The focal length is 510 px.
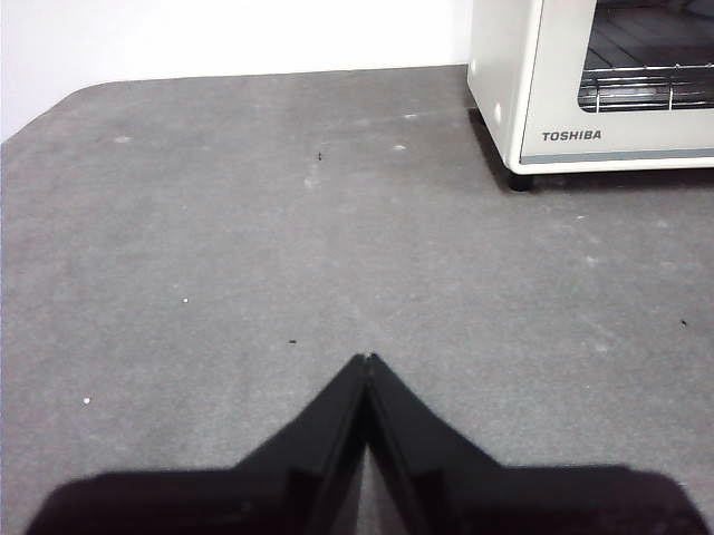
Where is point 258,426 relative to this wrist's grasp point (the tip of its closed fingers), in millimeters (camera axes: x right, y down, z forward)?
(-50, 47, 105)

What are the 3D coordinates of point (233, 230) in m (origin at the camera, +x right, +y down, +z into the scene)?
(-0.098, -0.028, 0.376)

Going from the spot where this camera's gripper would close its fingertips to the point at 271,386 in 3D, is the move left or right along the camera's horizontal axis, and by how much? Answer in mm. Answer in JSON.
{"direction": "left", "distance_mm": 48}

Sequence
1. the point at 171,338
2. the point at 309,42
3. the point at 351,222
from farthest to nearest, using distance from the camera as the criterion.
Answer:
the point at 309,42, the point at 351,222, the point at 171,338

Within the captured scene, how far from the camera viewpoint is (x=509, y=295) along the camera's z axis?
30.6 centimetres

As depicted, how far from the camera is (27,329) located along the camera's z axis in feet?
0.98

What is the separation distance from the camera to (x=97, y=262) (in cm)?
34.9

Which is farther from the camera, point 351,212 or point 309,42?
point 309,42

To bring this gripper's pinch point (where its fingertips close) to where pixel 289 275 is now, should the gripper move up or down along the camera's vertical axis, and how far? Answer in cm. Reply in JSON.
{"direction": "up", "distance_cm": 2.2}

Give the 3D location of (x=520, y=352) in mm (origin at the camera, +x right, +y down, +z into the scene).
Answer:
(82, 45, 269)

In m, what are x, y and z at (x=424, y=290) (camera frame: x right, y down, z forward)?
(0.037, 0.014, 0.313)

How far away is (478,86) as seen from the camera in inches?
19.39

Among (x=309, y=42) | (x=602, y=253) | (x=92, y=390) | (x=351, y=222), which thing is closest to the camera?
(x=92, y=390)

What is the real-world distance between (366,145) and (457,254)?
7.57 inches

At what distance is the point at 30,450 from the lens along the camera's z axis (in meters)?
0.23

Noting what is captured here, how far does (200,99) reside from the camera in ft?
2.00

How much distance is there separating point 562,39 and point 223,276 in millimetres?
264

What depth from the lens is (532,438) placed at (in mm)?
228

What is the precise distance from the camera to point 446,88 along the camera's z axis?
60.7 centimetres

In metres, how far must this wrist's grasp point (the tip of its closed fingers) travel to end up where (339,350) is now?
0.14

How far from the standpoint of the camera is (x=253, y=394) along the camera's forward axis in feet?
0.83

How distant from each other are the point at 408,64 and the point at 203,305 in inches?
19.56

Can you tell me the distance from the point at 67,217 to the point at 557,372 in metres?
0.37

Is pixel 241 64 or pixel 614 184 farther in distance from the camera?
pixel 241 64

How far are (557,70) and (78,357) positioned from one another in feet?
1.11

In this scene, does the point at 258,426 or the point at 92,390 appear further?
the point at 92,390

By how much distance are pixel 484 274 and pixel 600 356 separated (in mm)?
86
